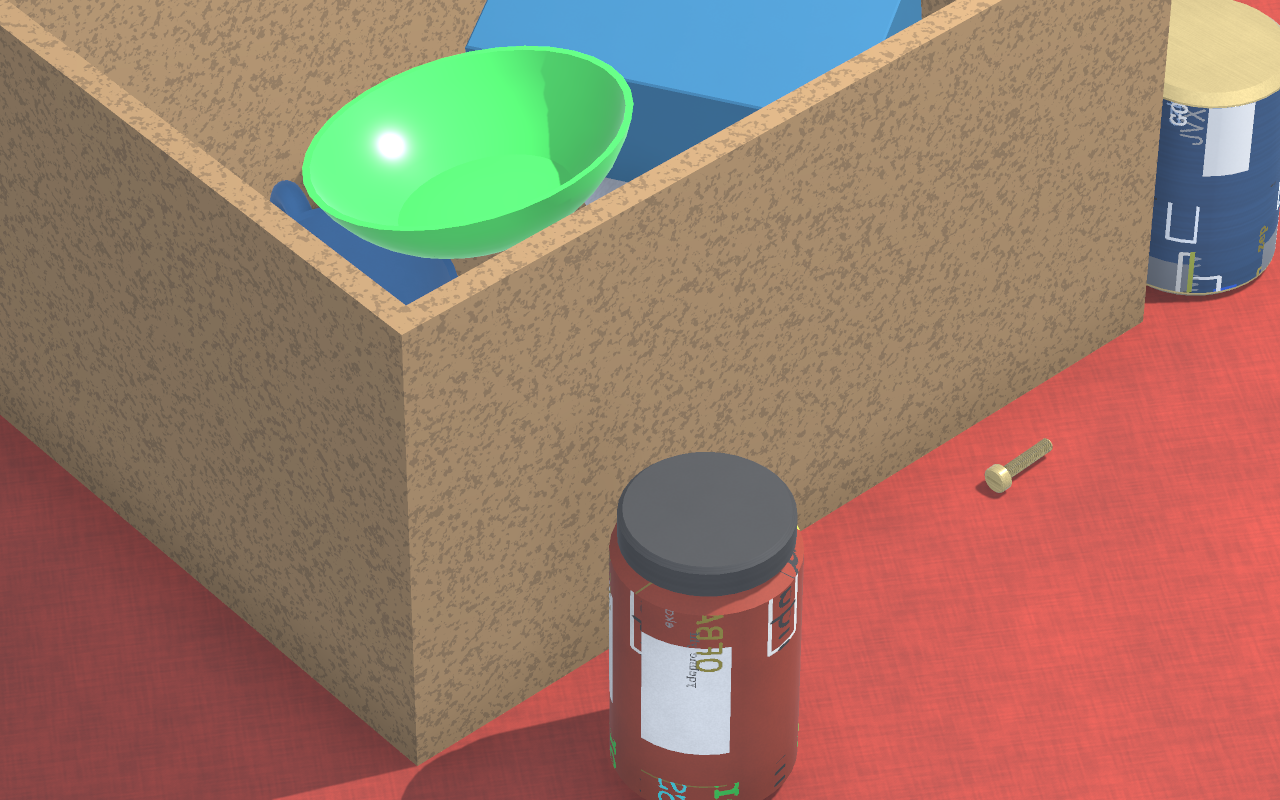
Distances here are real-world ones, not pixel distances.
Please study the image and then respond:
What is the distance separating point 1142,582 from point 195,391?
15.31 inches

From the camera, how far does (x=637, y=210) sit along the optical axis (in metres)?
1.91

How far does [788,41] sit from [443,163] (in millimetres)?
149

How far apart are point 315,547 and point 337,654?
0.166ft

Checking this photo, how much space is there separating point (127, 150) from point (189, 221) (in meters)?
0.04

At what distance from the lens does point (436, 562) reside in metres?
1.94

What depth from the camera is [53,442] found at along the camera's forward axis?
2.12 meters

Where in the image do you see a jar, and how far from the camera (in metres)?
[705, 630], 1.909 metres

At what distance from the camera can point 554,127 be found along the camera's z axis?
80.25 inches

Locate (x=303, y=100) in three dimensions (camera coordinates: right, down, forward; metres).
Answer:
(-0.144, -0.128, 2.209)

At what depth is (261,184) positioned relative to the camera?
2.22 meters

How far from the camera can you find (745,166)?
194.5cm

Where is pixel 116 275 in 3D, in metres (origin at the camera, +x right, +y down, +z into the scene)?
(-0.203, -0.048, 2.011)

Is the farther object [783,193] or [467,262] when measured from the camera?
[467,262]

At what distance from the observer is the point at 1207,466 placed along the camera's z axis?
2131mm

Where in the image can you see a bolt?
(1005, 473)

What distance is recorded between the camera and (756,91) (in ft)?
6.76

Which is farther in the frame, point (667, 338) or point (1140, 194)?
point (1140, 194)
